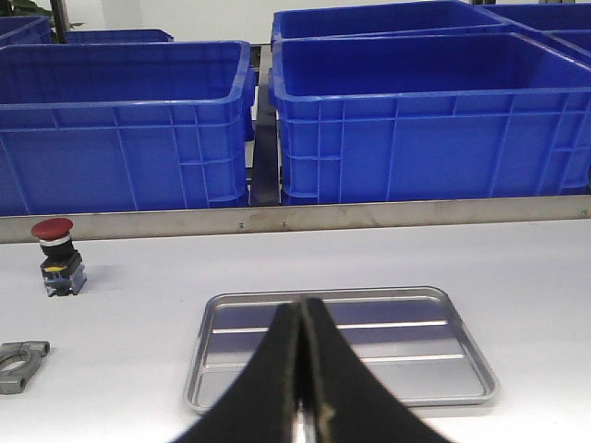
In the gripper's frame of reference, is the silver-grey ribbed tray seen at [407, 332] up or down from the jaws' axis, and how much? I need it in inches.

7.0 inches down.

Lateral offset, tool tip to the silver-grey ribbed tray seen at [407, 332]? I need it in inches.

3.9 inches to the right.

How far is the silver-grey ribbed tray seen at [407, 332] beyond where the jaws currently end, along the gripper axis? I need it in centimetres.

About 25.2 centimetres.

